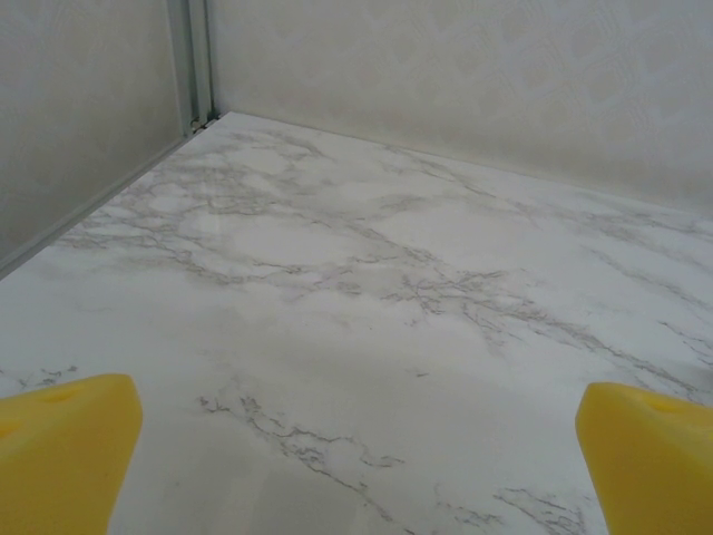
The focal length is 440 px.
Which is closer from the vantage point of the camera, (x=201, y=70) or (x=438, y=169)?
(x=438, y=169)

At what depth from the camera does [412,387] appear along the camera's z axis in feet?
0.739

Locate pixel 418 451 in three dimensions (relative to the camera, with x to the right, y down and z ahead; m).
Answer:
(0.029, 0.085, 0.199)

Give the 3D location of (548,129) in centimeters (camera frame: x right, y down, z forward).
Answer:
(19.8, -13.9, 44.4)

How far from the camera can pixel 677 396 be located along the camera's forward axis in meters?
0.242

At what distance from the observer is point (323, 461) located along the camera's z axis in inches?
7.46

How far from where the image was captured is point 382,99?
0.467m

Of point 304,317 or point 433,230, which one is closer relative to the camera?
point 304,317

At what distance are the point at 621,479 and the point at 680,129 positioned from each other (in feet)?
1.496

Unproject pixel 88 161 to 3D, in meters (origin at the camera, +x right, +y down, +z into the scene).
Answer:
(-0.228, -0.089, 0.369)

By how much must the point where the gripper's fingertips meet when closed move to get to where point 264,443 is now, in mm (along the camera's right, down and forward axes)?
(-41, 49, 98)

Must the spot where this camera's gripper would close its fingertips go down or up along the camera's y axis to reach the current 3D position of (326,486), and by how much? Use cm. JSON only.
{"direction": "down", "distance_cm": 6.3}

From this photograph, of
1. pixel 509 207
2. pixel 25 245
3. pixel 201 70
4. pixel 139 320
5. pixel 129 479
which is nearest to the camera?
pixel 129 479

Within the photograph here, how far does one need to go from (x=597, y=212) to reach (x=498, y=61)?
17.1cm

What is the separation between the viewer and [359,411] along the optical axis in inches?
8.29

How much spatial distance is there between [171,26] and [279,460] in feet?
1.422

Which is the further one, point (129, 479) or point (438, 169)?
point (438, 169)

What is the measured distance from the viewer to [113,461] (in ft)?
0.285

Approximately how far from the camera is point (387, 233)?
0.329 metres

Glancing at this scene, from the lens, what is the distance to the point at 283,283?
27.4 centimetres

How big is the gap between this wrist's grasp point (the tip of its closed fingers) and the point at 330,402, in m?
0.124

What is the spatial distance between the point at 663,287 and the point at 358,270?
229mm

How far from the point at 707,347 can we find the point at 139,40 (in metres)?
0.513

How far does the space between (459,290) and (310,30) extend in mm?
318

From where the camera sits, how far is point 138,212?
0.312 metres

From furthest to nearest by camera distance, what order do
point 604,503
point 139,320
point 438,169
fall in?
point 438,169 → point 139,320 → point 604,503

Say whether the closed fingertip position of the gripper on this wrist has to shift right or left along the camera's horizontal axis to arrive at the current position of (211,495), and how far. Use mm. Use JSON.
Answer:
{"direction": "left", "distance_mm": 59}
